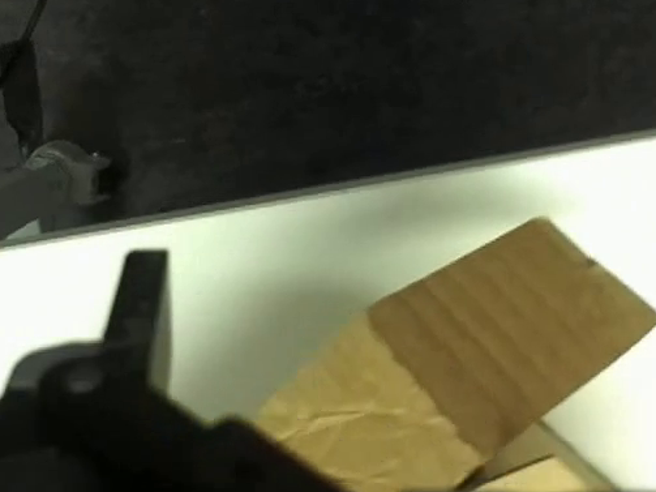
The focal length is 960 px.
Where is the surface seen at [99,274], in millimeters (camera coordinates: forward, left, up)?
(435, 105, -13)

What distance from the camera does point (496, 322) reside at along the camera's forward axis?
340mm

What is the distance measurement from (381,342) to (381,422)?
2.5cm

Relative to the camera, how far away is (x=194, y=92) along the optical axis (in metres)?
1.176

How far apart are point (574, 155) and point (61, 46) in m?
0.895

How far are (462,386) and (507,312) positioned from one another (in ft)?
0.139

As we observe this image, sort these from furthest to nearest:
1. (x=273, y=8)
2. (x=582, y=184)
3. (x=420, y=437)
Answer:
(x=273, y=8), (x=582, y=184), (x=420, y=437)

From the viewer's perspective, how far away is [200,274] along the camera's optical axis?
1.422 ft

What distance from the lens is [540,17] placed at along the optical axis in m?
1.152

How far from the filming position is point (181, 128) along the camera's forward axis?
1.188 meters

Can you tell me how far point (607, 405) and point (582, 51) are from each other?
80.2 cm

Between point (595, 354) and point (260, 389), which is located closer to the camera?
point (595, 354)

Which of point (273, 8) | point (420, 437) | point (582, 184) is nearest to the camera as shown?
point (420, 437)

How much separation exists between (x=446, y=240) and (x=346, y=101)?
30.38 inches

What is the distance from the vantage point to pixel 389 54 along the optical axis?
1162mm

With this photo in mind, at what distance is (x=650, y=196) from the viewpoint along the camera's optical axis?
1.372ft

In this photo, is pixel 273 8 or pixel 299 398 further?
pixel 273 8

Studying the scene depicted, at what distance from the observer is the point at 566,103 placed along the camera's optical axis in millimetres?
1178

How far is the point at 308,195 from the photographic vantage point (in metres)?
0.430

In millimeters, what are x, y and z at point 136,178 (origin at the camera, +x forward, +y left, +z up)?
(1205, 246, 87)

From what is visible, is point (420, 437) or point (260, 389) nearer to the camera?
point (420, 437)

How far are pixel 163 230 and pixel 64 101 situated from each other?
81.6 cm

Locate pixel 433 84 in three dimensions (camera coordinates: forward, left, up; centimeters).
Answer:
(117.1, -12.8, 19.8)
